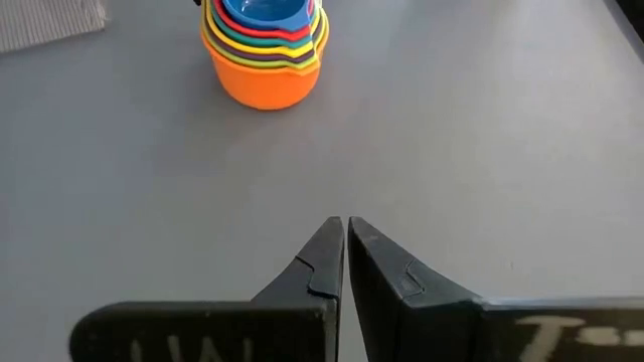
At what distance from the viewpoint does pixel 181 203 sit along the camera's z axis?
0.712ft

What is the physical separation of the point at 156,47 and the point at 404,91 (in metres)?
0.207

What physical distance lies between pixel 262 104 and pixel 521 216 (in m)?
0.205

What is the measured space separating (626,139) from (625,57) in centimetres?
10.2

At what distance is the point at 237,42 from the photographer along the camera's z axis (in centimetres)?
20.0

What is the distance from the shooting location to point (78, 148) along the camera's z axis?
0.226m

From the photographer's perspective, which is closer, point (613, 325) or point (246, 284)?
point (613, 325)

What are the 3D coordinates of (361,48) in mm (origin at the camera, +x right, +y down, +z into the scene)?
(36, -118, 289)

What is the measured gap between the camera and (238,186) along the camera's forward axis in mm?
226

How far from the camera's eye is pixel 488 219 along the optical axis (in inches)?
9.15

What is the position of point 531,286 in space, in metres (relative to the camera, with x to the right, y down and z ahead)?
(0.140, 0.068, 0.216)

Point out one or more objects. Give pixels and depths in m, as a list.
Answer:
- measuring cups [264, 50]: 0.201 m

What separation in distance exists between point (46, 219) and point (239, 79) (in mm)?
150

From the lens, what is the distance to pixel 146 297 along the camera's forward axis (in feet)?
0.630

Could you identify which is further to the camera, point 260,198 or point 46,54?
point 46,54

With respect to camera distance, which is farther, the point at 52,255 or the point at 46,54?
the point at 46,54

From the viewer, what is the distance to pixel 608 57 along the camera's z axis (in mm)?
315

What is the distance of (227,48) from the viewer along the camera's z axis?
7.94 inches
